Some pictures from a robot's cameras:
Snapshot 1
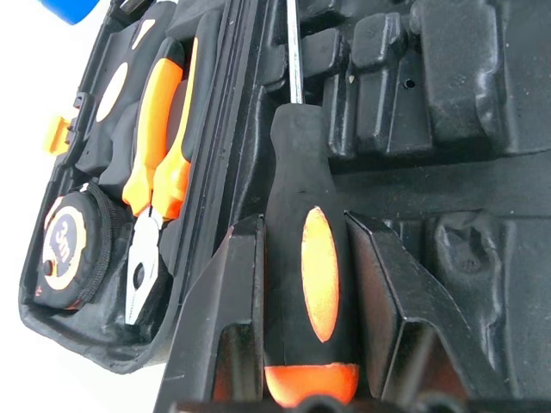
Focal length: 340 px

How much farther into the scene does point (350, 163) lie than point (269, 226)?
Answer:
2.9 centimeters
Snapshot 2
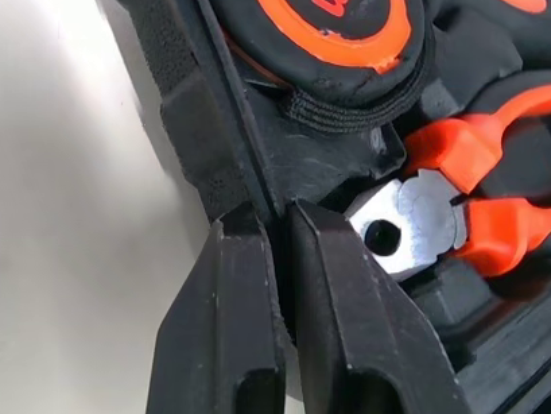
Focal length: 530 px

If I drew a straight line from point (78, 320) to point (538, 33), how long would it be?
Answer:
15.7 centimeters
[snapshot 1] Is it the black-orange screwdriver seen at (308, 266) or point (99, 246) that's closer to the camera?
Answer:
the black-orange screwdriver seen at (308, 266)
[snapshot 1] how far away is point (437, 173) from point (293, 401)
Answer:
7.7 centimeters
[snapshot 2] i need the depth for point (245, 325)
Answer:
6.6 centimeters
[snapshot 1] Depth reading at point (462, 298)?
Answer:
8.0 centimeters
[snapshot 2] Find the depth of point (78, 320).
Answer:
10.4 centimeters
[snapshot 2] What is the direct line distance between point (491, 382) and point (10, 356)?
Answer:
10.2 centimeters
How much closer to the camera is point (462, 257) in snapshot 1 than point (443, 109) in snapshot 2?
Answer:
5.8 centimeters
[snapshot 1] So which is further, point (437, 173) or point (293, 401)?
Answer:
point (437, 173)
